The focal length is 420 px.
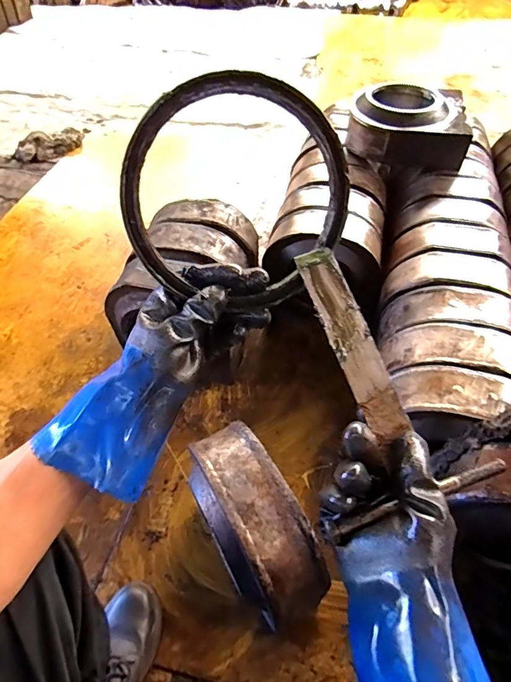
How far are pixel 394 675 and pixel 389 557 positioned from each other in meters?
0.067

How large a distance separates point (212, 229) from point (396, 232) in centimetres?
45.1

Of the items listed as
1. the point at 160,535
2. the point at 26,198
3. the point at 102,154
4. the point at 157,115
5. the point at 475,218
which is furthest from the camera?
the point at 102,154

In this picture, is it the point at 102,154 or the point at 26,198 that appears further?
the point at 102,154

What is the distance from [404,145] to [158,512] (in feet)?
3.490

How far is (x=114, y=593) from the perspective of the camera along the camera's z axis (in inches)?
30.11

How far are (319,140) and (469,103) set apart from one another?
8.012 ft

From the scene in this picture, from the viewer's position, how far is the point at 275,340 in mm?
1129

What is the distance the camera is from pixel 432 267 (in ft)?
2.834

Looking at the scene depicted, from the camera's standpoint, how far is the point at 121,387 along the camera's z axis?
36.4cm

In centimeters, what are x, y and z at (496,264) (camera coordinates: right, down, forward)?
(49.7, -15.8, 85.8)

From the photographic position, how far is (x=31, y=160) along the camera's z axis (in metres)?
1.793

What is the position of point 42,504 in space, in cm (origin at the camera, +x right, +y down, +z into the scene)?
(-17.7, 13.6, 34.4)

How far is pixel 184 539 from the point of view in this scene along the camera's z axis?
2.704ft

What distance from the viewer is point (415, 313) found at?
81.4cm

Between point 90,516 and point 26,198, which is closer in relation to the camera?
point 90,516

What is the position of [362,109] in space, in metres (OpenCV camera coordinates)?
(0.292, -0.630, 1.130)

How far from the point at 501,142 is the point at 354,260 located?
78.1 cm

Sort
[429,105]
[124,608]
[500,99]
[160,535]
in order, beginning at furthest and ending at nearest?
1. [500,99]
2. [429,105]
3. [160,535]
4. [124,608]

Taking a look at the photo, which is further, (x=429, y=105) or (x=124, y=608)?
(x=429, y=105)

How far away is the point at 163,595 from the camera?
76.4 cm

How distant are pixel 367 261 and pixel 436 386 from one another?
0.391 meters

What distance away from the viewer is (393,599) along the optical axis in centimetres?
28.3
